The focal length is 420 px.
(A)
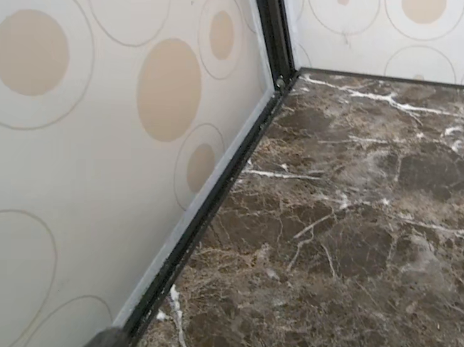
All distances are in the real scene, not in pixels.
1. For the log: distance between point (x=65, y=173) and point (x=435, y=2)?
approximately 45.1 cm
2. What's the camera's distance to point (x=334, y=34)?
approximately 58.7 cm
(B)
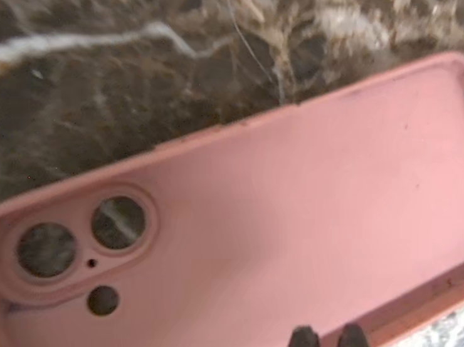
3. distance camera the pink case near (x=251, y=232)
approximately 13.0 cm
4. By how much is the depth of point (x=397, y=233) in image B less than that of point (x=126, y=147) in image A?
30.2 cm
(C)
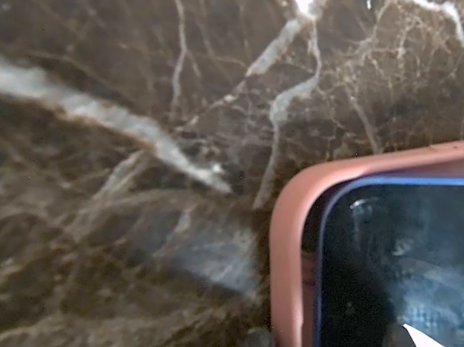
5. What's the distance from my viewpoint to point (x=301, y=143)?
approximately 10.1 cm
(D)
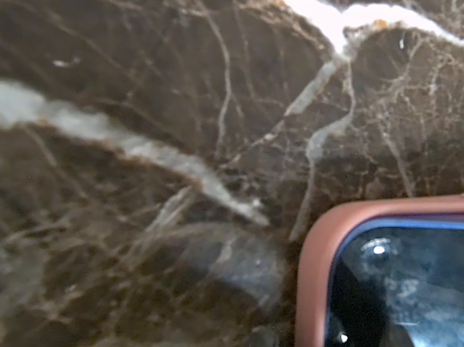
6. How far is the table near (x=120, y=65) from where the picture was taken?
approximately 8.6 cm
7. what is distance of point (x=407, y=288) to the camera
approximately 9.7 cm
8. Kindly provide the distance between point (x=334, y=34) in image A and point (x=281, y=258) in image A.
approximately 33.2 cm
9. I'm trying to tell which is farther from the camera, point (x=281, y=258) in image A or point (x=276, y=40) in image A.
point (x=276, y=40) in image A
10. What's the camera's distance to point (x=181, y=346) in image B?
approximately 13.2 cm
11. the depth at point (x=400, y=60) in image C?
approximately 10.7 cm
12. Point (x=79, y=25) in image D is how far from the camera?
approximately 8.3 cm
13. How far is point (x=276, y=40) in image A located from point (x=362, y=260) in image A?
approximately 35.3 cm
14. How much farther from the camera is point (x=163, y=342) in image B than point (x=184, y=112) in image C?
4.2 cm
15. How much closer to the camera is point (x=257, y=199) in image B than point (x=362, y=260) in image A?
25.8 cm
